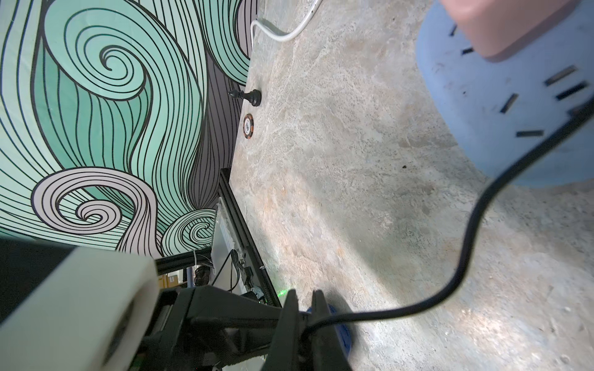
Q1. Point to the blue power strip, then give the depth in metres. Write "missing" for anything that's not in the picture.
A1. (501, 105), 0.084 metres

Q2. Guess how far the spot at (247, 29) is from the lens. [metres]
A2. 0.360 metres

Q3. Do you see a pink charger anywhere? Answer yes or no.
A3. Yes

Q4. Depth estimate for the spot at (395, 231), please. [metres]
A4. 0.153 metres

